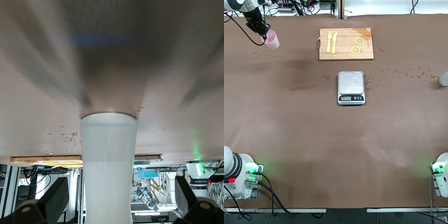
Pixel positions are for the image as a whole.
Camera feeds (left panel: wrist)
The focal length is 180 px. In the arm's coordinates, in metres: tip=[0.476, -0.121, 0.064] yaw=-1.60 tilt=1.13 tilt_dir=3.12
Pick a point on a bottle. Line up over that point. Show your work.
Bottle: at (109, 158)
Going straight down, the gripper lands at: (122, 107)
Error right in the image ≈ -0.015 m
Error up in the image ≈ -0.021 m
Image right, in the arm's axes = (cos(yaw), sin(yaw)) = (cos(-1.60), sin(-1.60)) = (-0.029, -1.000)
Image up, in the arm's axes = (-sin(yaw), cos(yaw)) = (1.000, -0.029)
Move = error right · image right + error up · image up = -0.015 · (-0.029, -1.000) + (-0.021) · (1.000, -0.029) = (-0.021, 0.016) m
Target = tip + move = (0.476, -0.121) + (-0.021, 0.016) = (0.455, -0.105) m
Length of the move = √((-0.021)² + 0.016²) = 0.026 m
Already lined up (within 0.02 m)? 0.026 ≥ 0.02, so no
